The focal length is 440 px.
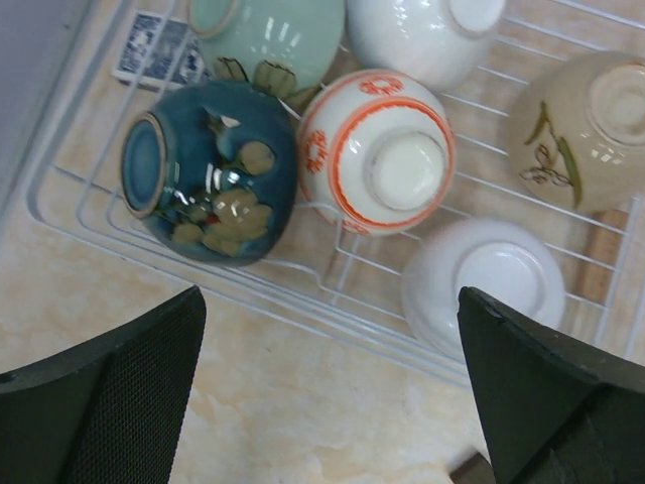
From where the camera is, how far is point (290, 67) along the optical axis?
0.283 m

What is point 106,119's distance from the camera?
38.4 cm

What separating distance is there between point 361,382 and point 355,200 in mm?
154

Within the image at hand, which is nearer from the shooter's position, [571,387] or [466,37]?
[571,387]

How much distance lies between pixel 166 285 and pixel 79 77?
0.206m

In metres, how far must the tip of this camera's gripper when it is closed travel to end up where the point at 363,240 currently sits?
0.210

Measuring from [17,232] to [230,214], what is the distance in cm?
24.7

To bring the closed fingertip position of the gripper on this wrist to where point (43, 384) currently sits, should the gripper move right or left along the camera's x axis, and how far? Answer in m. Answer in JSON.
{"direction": "left", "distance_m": 0.047}

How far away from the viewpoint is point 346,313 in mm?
348

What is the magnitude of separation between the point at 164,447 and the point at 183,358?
0.024m

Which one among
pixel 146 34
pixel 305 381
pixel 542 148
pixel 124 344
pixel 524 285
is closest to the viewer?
pixel 124 344

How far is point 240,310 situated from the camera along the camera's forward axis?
353 mm

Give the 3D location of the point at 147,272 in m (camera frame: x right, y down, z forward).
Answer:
(-0.144, 0.025, 0.362)

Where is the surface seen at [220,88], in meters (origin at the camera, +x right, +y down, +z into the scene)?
(-0.058, -0.088, 0.250)

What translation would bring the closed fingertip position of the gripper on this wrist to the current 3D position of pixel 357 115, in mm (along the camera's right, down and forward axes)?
(17, -93, 106)

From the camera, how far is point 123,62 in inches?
14.63

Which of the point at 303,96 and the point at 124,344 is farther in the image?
the point at 303,96

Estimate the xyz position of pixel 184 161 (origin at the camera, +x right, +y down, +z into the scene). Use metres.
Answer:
(-0.072, -0.042, 0.230)

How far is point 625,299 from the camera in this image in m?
0.339

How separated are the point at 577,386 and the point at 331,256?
28.4 centimetres

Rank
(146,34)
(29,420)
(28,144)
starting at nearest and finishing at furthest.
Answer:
1. (29,420)
2. (146,34)
3. (28,144)

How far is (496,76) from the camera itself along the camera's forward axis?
1.216 feet

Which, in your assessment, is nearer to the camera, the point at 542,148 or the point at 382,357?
the point at 542,148

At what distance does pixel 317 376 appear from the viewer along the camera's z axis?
13.48 inches

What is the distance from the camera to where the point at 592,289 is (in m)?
0.338

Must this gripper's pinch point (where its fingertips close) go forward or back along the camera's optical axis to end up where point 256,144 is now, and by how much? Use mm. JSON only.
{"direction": "forward", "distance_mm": 89}

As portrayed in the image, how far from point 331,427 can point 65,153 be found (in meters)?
0.322
